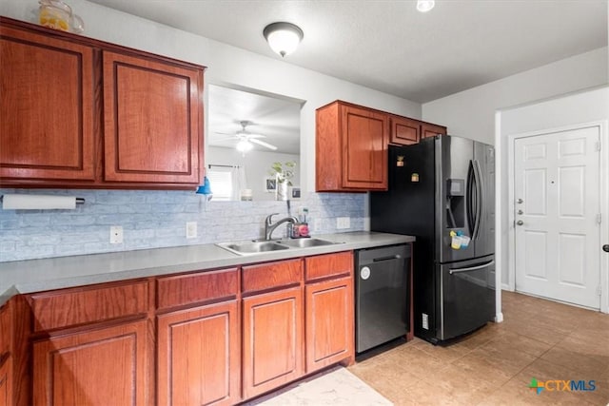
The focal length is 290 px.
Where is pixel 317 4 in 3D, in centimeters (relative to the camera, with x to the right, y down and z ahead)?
(8, -130, 190)

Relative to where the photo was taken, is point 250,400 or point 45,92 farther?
point 250,400

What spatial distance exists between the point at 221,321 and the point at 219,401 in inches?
17.5

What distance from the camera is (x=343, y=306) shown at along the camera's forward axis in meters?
2.14

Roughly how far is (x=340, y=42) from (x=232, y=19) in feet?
2.78

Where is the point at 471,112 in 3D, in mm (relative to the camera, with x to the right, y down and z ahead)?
(1869, -1012, 3260)

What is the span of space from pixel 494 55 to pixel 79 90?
3.14 metres

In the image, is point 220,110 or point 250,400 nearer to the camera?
point 250,400

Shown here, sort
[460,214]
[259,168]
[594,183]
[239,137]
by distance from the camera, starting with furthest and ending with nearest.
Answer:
1. [259,168]
2. [239,137]
3. [594,183]
4. [460,214]

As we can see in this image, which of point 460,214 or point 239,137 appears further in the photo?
point 239,137

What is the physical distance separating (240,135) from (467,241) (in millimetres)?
3620

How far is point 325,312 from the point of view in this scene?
2049mm

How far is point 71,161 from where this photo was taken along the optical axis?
1541 mm

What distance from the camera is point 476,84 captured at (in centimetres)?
316

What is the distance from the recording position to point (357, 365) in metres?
2.22

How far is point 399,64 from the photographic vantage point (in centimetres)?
274

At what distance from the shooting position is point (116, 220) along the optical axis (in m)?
1.89

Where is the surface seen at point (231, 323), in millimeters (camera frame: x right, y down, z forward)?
(-416, 691, 1665)

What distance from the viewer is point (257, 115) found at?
4.27m

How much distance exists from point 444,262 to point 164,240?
2.23 m

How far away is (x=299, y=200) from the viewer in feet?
9.00

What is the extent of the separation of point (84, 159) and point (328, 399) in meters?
2.01

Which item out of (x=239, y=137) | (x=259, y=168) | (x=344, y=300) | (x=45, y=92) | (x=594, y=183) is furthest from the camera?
(x=259, y=168)
